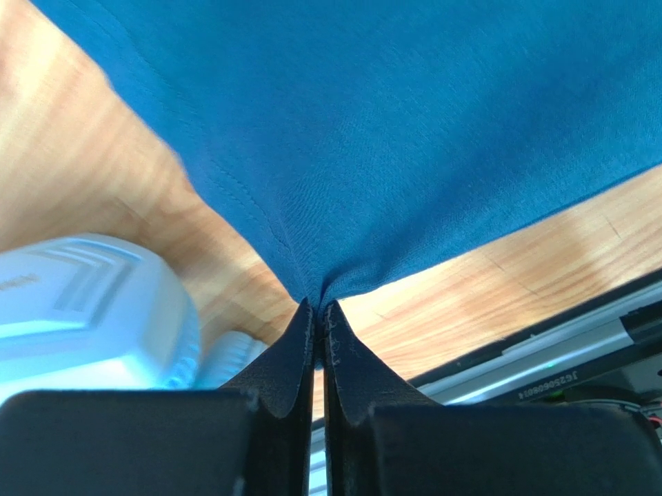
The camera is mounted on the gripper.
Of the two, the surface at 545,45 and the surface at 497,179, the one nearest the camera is the surface at 545,45.
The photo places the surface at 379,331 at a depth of 242 mm.
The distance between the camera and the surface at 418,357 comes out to 252 mm.
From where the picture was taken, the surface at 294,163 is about 171 mm away.
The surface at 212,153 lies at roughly 179 mm from the camera.
